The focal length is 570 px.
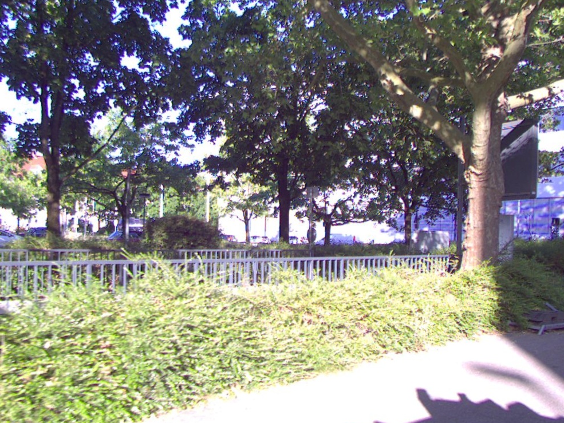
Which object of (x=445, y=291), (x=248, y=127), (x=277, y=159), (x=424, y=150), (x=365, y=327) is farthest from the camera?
(x=424, y=150)

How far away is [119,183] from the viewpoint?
3191 cm

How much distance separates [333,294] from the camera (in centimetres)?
633

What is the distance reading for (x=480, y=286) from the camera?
8676 millimetres

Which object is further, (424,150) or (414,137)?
(424,150)

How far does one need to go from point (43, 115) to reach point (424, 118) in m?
10.1

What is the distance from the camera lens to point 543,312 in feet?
29.0

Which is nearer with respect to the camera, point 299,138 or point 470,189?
point 470,189

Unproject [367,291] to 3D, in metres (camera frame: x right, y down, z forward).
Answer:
(0.95, 0.87, 6.52)

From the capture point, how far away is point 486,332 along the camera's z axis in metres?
8.10

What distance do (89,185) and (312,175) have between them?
13115 millimetres

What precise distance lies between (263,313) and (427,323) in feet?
6.66

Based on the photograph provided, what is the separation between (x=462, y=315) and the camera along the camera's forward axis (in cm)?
792

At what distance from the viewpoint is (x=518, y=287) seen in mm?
9263

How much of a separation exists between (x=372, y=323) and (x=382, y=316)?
0.15 meters

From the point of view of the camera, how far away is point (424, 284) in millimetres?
7758

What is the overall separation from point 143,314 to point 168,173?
76.3 ft

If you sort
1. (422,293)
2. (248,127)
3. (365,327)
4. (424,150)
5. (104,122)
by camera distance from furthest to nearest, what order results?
(104,122)
(424,150)
(248,127)
(422,293)
(365,327)

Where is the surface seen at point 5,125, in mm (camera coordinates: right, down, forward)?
(-9078, -2738, 18023)

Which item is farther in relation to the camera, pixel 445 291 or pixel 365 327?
pixel 445 291

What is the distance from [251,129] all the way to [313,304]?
47.0ft

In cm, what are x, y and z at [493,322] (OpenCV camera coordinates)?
(298, 153, 835)

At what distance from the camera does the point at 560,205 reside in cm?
5107
